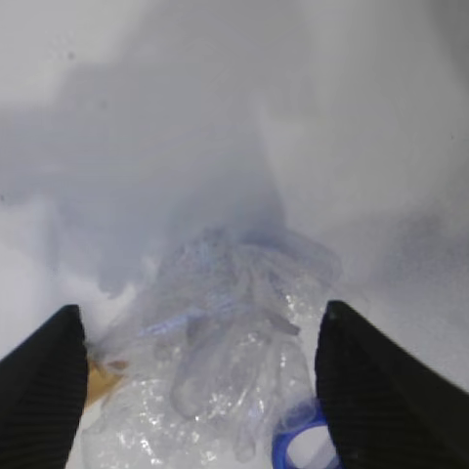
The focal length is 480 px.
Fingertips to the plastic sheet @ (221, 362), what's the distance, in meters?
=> 0.04 meters
